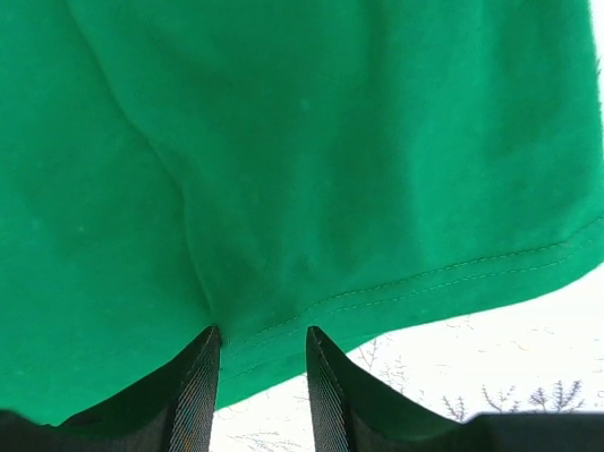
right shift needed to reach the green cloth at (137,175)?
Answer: No.
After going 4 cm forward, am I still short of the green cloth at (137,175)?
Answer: No.
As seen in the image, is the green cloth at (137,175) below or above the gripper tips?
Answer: Above.
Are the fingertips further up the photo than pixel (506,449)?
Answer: Yes.
